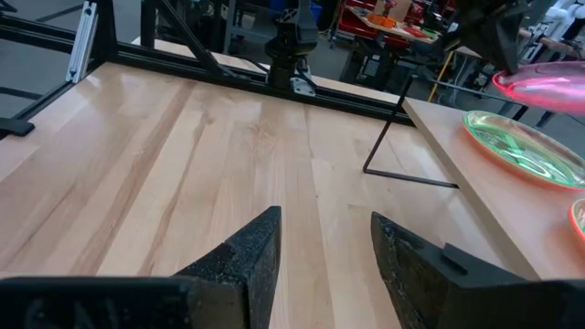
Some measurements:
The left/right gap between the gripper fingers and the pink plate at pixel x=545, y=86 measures 27.5 centimeters to the right.
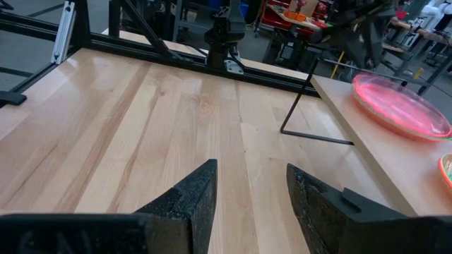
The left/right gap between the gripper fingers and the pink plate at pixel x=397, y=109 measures 27.2 centimeters to the right.
